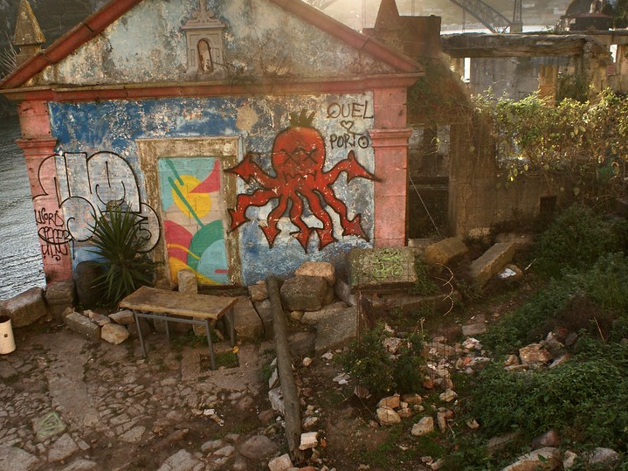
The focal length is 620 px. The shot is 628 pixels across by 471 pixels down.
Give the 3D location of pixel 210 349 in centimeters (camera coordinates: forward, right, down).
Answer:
(784, -132, 146)

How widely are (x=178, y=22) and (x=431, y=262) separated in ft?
17.0

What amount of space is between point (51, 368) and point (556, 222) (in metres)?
7.84

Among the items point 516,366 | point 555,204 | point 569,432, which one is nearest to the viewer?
point 569,432

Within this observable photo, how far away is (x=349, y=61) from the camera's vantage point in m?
9.00

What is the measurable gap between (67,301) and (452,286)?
5.83 m

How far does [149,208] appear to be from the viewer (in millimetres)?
9505

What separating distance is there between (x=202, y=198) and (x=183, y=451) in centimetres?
416

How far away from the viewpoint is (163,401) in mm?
7383

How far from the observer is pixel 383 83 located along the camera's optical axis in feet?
29.6

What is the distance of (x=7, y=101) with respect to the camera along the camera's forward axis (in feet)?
186

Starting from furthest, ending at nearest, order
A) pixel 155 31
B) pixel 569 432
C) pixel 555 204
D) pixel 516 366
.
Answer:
pixel 555 204, pixel 155 31, pixel 516 366, pixel 569 432

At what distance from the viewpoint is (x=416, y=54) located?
1256cm

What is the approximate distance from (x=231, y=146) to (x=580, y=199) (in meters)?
5.83

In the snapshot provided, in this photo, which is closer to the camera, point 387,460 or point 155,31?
point 387,460

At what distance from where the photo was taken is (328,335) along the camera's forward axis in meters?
8.12

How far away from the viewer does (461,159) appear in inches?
410

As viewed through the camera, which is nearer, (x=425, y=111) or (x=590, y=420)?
(x=590, y=420)

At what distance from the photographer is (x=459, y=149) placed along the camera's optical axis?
10.4 m

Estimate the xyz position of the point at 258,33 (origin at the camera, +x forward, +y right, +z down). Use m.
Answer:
(8.94, -0.81, -2.92)

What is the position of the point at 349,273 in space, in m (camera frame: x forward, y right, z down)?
(9.34, 0.53, 0.57)

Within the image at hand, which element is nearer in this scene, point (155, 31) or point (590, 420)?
point (590, 420)

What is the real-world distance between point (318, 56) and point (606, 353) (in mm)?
5375
